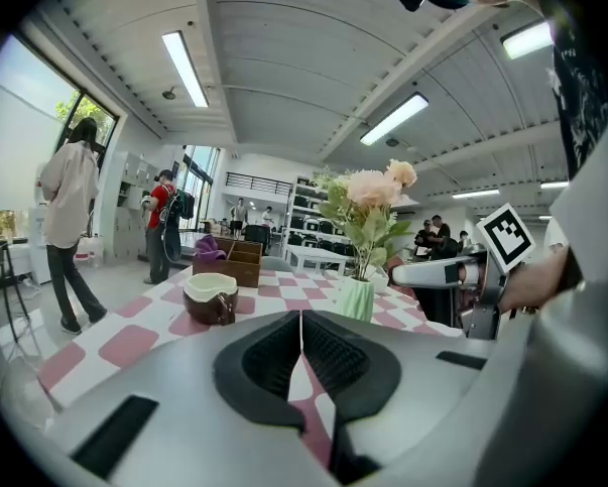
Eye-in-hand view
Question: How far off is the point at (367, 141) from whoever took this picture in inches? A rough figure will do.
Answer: 78 inches.

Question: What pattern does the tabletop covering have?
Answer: Pink and white checks

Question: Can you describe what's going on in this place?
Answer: This is a bright indoor workspace with a high white ceiling, long strip lights and large windows. In front is a table holding flowers, a brown mug-like container and a brown compartmented box with something purple in it, with gripper devices close by. Several people are standing around in the background, with shelves along the far side of the room.

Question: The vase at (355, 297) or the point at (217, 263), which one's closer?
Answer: The vase at (355, 297).

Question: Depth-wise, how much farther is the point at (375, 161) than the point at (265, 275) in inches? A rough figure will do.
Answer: 102 inches.

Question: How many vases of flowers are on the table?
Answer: Just one

